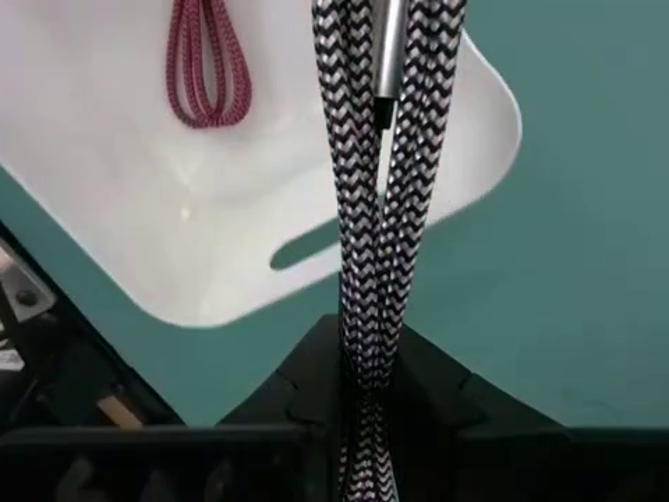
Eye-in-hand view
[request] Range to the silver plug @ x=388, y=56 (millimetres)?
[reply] 71 millimetres
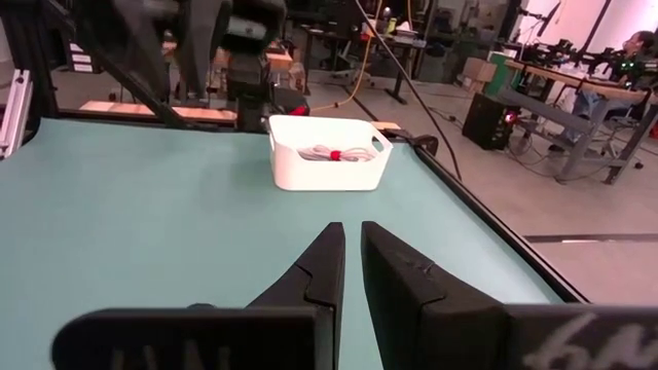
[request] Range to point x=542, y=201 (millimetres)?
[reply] 2602 millimetres
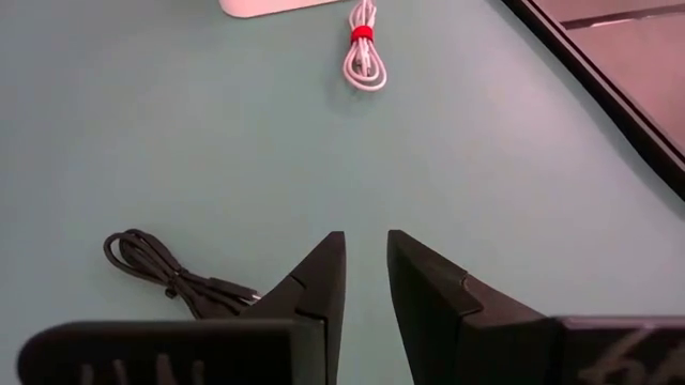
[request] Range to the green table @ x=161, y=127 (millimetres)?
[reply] 277 millimetres
